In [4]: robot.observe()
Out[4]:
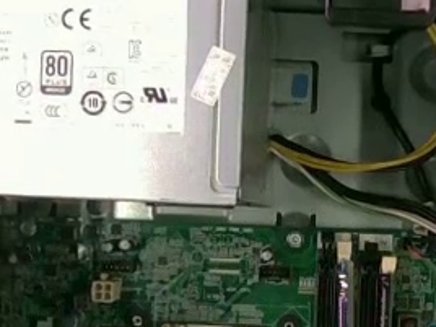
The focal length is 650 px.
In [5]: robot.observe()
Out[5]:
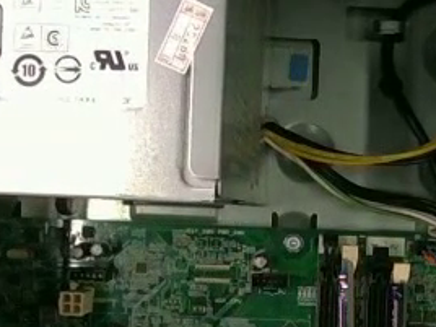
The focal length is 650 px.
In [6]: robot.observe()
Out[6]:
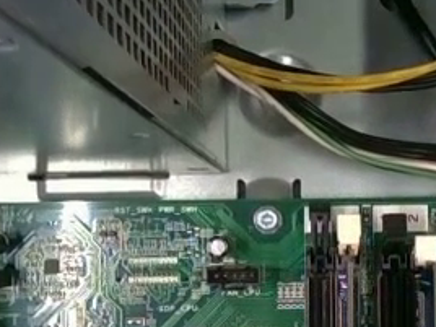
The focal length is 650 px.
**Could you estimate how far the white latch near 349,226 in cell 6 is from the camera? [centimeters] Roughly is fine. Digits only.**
17

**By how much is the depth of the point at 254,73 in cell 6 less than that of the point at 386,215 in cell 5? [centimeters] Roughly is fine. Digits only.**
9

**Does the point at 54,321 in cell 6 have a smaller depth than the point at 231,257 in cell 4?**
Yes.

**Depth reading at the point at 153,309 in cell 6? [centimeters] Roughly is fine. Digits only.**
19

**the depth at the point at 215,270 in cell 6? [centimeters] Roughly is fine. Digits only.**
19

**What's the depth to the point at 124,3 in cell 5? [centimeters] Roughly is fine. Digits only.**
14

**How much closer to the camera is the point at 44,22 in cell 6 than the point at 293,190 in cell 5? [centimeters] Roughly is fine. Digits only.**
21

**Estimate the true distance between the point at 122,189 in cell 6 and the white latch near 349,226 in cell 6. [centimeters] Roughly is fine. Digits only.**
7

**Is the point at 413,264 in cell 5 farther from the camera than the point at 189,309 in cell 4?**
No.

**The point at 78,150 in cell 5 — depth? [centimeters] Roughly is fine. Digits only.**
14

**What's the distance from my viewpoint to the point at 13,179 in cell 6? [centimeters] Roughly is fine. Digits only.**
21

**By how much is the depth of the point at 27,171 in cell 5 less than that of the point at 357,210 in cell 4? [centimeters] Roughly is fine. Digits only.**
17

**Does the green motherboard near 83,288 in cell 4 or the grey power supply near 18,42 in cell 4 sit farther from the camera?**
green motherboard

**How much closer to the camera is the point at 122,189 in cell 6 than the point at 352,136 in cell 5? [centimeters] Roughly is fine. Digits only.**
8

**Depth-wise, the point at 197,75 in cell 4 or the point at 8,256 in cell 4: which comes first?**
point at 197,75 in cell 4

